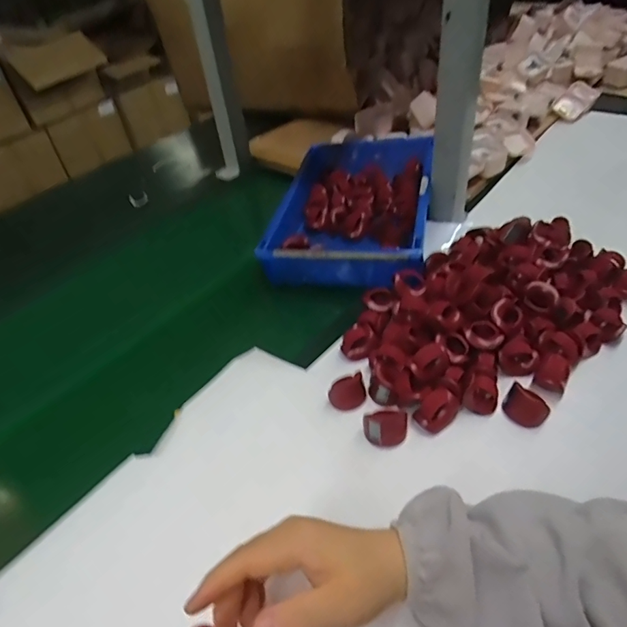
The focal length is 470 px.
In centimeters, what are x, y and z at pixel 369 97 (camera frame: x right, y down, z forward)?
(11.3, -43.4, 93.7)

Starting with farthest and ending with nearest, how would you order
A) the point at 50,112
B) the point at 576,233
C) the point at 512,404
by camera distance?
the point at 50,112
the point at 576,233
the point at 512,404

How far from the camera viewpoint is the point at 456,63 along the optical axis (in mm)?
522

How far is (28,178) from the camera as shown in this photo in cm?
228.2

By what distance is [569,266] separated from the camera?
0.56m

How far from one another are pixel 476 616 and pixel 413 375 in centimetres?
20.3

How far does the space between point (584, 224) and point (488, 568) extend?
1199 mm

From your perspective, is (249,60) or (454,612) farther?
(249,60)

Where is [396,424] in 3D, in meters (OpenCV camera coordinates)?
(0.075, 0.100, 0.422)

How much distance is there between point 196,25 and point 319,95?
0.937ft

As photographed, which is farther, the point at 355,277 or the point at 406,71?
the point at 406,71

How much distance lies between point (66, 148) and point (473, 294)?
97.94 inches

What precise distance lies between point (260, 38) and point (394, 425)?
0.89 meters

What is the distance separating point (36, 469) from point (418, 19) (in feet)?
5.01

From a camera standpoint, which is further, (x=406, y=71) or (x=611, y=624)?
(x=406, y=71)

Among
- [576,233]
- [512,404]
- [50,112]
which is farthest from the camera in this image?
[50,112]

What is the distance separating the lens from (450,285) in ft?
1.53

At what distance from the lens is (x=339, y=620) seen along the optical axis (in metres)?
0.26

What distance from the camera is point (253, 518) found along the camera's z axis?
476mm

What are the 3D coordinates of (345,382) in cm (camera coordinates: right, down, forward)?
(3.1, 6.8, 45.9)

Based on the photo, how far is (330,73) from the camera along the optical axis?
917 millimetres

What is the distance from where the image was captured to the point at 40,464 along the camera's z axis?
1317 millimetres

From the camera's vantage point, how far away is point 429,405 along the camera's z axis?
1.408ft
